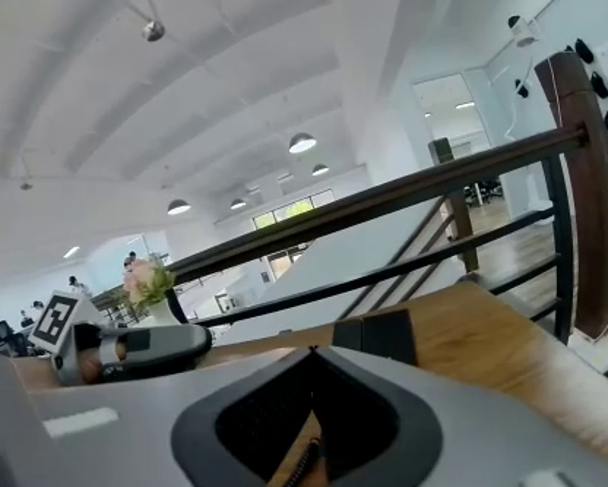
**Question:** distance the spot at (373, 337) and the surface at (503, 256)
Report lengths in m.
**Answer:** 2.82

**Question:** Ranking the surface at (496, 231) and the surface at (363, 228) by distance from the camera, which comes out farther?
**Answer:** surface at (363, 228)

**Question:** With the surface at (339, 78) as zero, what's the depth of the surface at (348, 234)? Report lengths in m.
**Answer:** -1.73

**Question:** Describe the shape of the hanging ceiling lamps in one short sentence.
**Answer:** The hanging lamps are dome-shaped.

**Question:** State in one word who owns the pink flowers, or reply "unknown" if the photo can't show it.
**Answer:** Unknown

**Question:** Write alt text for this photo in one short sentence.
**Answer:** A tilted gripper view of a wooden surface beside a dark railing in a bright, white-walled interior.

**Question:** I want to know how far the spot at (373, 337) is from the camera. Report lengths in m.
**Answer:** 0.30

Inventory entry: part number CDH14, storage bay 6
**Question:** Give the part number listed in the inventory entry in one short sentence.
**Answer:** The part number is CDH14.

